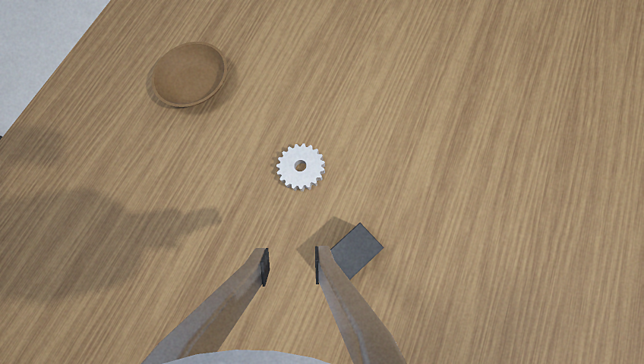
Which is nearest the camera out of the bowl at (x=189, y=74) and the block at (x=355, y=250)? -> the block
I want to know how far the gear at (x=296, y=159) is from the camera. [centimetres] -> 28.6 centimetres
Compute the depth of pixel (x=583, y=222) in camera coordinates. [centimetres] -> 25.5 centimetres
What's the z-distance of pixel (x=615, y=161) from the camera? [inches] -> 10.6 inches
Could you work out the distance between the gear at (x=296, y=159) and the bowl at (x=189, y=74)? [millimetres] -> 167 millimetres
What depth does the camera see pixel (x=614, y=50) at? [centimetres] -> 30.4 centimetres
